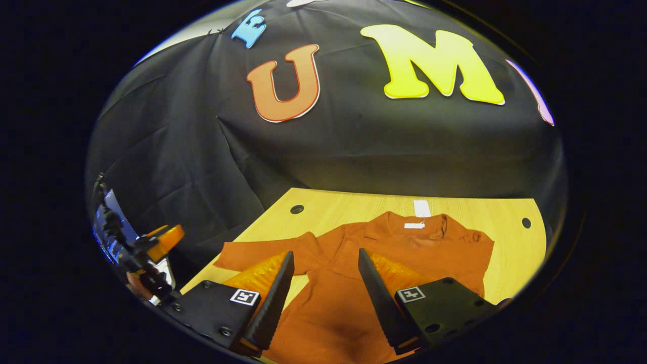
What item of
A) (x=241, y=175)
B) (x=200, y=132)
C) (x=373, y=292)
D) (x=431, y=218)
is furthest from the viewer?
(x=241, y=175)

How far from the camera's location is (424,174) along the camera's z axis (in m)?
0.43

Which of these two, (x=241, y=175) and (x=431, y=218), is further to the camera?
(x=241, y=175)

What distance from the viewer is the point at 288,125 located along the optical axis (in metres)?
0.50

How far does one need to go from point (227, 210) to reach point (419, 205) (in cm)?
86.8

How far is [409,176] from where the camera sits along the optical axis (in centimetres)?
45.5

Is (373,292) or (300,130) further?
(300,130)

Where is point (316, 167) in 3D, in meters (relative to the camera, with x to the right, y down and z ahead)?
(-0.028, -0.077, 0.577)

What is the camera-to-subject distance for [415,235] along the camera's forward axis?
347 millimetres

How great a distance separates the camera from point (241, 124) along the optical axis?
0.55 meters

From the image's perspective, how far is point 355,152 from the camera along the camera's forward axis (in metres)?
0.48

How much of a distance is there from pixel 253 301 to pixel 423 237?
1.320 ft

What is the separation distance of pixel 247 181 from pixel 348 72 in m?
0.67

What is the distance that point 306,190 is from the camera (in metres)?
0.67

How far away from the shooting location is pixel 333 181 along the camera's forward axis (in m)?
0.60

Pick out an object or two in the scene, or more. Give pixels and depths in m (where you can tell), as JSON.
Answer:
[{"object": "white tag", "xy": [422, 208], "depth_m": 0.434}, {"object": "rust-orange garment", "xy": [354, 283], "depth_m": 0.271}, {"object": "wooden table", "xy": [510, 237]}]

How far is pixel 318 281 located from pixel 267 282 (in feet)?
0.84

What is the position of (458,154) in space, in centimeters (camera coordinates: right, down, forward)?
(37.9, -10.0, 33.4)
